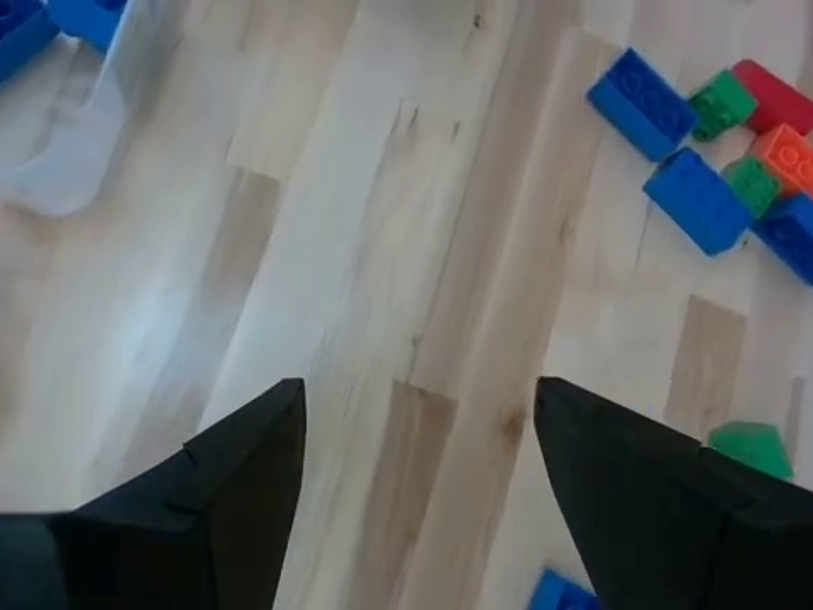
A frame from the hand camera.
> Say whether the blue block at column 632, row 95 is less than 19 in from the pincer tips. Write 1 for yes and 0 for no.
1
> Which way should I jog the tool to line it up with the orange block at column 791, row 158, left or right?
Easy: right.
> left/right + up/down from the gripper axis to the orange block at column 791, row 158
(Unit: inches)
To line the gripper up with the orange block at column 791, row 158 in its own frame, it should move 10.6 in to the right and 1.1 in up.
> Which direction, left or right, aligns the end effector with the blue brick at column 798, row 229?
Right, judging by the image.
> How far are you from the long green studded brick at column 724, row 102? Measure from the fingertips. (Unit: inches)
About 13.8 in from the long green studded brick at column 724, row 102.
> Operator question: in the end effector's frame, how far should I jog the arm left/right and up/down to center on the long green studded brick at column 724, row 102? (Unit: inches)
To line the gripper up with the long green studded brick at column 724, row 102 in its own frame, it should move 8.4 in to the right and 2.4 in up.
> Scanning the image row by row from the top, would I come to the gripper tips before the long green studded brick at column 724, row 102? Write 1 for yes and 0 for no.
0.
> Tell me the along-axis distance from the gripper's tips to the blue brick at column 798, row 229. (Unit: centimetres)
Estimated 24.9 cm.
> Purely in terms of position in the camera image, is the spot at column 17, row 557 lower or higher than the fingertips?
In the camera image, the spot at column 17, row 557 appears lower than the fingertips.
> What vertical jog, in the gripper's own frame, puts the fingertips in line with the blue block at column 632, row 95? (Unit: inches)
In the end effector's frame, the vertical correction needed to align with the blue block at column 632, row 95 is 2.6 in up.
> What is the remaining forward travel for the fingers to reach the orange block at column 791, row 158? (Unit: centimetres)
Roughly 27.6 cm ahead of the tips.
